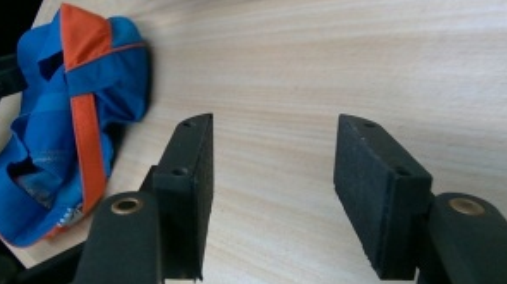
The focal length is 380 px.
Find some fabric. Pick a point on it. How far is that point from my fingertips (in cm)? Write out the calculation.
Where the fingertips would meet: pixel (272, 142), depth: about 11.2 cm
Fabric: pixel (83, 55), depth: about 26.0 cm
Ahead = object depth - fingertip depth = 26.0 - 11.2 = 14.8 cm
Right of the fingertips: about -12.1 cm
Down from the fingertips: about -5.1 cm
Total distance = sqrt(ahead^2 + right^2 + down^2) = sqrt(14.8^2 + (-12.1)^2 + (-5.1)^2) = 19.8 cm
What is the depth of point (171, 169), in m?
0.07
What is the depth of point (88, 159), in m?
0.25
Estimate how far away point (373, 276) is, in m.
0.13
